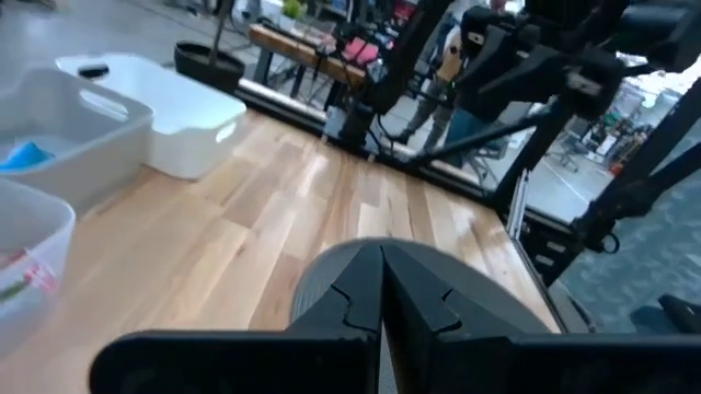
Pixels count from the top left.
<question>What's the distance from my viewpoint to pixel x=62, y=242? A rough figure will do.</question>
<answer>~23 cm.</answer>
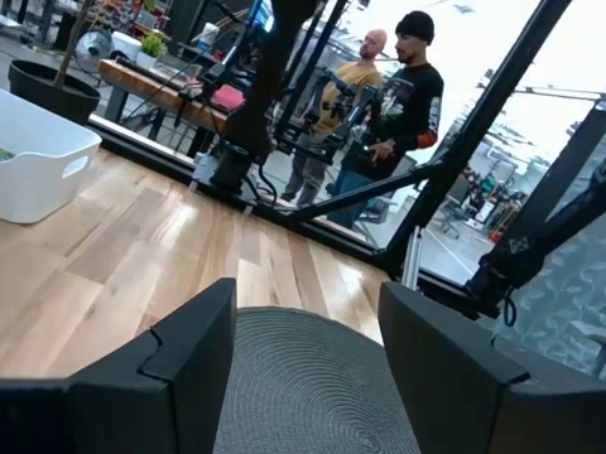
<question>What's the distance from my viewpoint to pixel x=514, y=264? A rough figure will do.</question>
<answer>~88 cm.</answer>
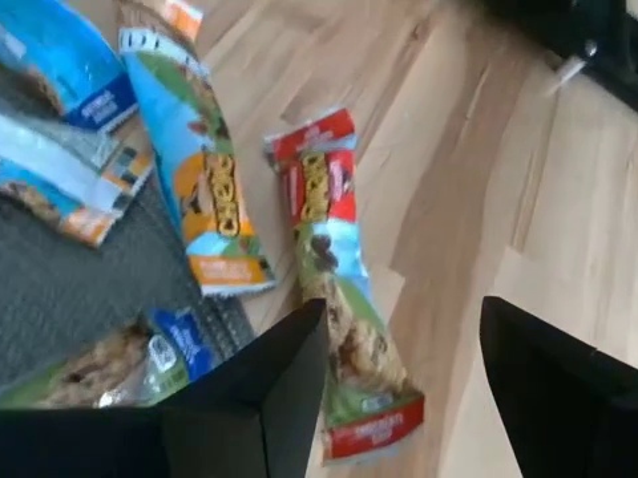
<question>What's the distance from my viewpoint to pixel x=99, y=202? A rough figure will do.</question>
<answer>~16 cm.</answer>
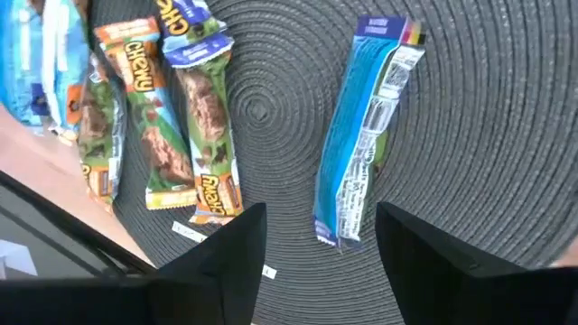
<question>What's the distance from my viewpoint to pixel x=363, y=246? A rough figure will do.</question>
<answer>~19 cm.</answer>
